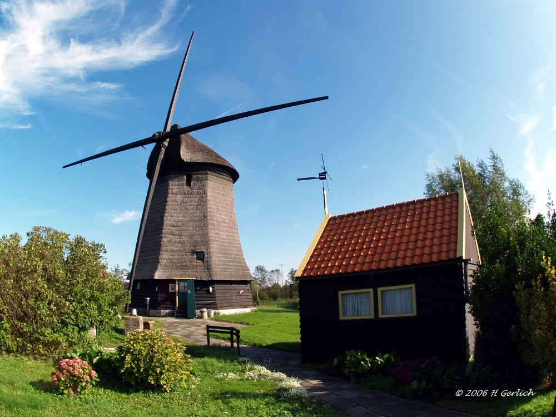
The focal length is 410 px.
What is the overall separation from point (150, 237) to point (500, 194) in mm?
27609

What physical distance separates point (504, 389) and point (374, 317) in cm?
355

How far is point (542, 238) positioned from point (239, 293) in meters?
20.8

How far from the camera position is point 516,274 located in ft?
27.2

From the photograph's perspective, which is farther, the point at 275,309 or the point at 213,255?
the point at 275,309

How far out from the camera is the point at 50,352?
10.0 meters

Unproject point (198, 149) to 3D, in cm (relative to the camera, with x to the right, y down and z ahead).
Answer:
(-530, -390, 2730)

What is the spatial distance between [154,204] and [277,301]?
18822 mm

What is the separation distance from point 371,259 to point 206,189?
674 inches

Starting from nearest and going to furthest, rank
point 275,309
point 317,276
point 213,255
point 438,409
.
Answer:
point 438,409
point 317,276
point 213,255
point 275,309

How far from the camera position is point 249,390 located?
827 cm

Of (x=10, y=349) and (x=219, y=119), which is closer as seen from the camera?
(x=10, y=349)

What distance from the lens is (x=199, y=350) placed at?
12312 millimetres

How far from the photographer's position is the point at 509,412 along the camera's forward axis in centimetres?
698

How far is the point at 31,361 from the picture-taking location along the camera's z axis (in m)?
9.20

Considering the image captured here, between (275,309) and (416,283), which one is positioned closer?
(416,283)

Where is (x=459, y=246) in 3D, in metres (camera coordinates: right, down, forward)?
(4.43, 0.92, 10.02)

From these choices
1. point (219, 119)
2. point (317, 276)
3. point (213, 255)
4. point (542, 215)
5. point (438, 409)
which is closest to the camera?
point (438, 409)

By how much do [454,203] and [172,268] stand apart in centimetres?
1765

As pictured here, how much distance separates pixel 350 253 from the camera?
40.0ft

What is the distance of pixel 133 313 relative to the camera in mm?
23594

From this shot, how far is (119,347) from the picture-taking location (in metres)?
8.75

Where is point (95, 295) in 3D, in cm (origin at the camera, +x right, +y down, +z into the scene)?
(-483, 230, 1088)
